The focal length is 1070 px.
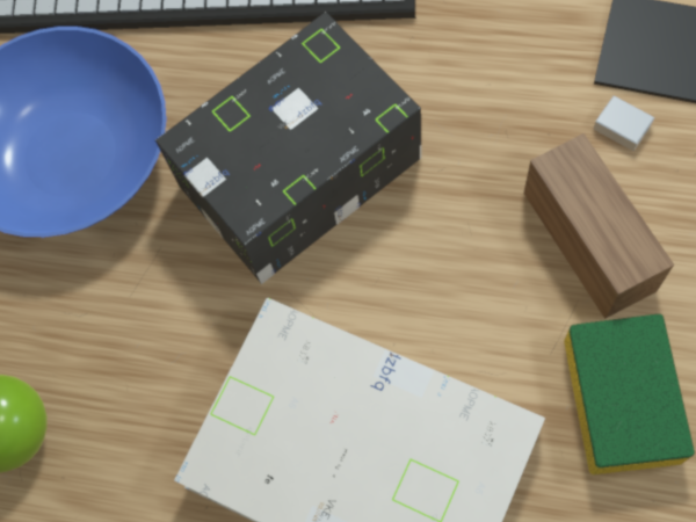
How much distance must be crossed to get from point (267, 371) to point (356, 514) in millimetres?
121

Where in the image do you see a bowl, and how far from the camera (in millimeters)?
(52, 131), 894 millimeters

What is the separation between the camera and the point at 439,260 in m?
0.835

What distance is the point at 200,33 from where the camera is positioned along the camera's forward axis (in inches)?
36.28

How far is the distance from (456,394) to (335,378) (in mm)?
87

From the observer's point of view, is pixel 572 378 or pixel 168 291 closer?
pixel 572 378

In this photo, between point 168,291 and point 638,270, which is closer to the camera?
point 638,270

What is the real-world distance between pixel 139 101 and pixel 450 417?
0.364 m

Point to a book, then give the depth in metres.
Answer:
(355, 442), 0.754 metres

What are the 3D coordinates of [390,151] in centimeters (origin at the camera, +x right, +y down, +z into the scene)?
(3.2, -8.3, 80.9)

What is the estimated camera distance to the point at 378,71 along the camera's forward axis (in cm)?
79.8

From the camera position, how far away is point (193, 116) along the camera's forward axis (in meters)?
0.796

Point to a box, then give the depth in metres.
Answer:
[294,145], 0.782 metres

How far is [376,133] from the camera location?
2.560 feet

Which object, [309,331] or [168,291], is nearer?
[309,331]

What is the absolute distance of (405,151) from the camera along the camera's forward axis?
0.830m

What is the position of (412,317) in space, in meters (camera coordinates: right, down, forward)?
(0.049, 0.043, 0.821)

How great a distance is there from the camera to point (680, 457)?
0.737m

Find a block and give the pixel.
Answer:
(623,123)

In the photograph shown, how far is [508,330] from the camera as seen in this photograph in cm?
81.2

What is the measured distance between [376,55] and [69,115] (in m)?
0.265
